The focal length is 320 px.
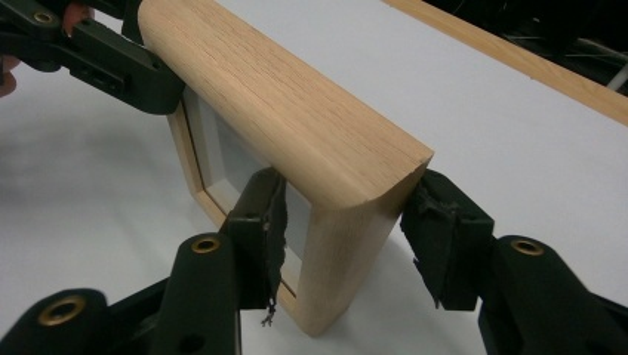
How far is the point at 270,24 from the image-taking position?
0.377 m

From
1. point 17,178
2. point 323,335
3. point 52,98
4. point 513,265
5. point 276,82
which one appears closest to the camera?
point 513,265

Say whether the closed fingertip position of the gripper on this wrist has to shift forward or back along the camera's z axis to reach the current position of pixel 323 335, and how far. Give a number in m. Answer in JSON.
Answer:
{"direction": "forward", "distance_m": 0.054}

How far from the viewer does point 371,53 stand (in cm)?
34.6

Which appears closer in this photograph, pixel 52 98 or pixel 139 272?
pixel 139 272

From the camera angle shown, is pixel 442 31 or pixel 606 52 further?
pixel 606 52

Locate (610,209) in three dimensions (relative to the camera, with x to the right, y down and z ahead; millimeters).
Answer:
(212, 23, 228)

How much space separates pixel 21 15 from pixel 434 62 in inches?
13.15

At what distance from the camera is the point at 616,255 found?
205 mm

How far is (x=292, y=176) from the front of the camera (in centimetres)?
7.9

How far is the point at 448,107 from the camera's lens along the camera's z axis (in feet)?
0.963

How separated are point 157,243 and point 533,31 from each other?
83.81 inches

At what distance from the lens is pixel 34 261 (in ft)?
0.602

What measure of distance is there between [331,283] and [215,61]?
0.084 m

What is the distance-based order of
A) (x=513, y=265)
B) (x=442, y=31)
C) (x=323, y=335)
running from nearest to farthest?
(x=513, y=265)
(x=323, y=335)
(x=442, y=31)

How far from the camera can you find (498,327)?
0.214 feet

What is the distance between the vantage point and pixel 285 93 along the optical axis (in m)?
0.087

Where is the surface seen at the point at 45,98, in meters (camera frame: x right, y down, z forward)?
(-0.229, -0.067, 0.272)

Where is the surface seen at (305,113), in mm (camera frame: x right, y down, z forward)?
(-2, -17, 83)

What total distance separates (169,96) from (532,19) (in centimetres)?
217.9

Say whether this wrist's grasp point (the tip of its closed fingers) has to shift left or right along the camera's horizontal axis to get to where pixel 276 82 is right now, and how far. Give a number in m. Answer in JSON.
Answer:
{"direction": "left", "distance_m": 0.019}

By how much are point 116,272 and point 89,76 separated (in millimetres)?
115

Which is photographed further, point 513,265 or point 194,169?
point 194,169

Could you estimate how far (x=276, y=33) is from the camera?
364mm

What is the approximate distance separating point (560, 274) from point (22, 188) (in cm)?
28.6

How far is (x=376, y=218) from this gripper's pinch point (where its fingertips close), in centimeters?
3.2

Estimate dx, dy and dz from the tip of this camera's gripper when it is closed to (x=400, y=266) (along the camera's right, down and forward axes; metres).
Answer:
(0.043, 0.047, 0.080)
